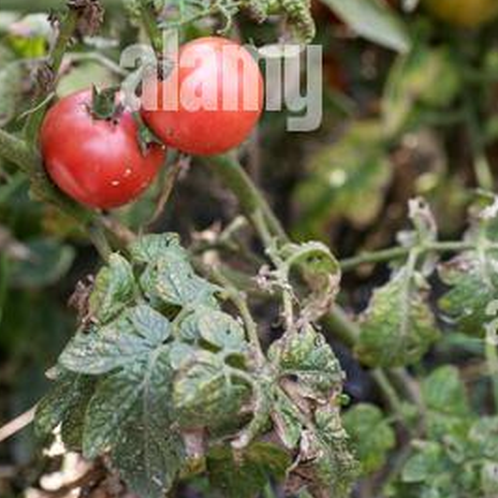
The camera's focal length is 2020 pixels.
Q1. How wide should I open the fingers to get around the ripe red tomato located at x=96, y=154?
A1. approximately 5.5 cm

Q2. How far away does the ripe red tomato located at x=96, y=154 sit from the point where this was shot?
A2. approximately 89.4 cm

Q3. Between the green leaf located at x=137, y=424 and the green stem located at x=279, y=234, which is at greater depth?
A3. the green stem

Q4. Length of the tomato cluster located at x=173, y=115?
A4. approximately 10.4 cm

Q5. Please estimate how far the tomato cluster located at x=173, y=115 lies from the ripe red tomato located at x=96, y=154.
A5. approximately 3.8 cm

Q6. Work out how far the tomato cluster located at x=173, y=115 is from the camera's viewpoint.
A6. approximately 89.3 cm

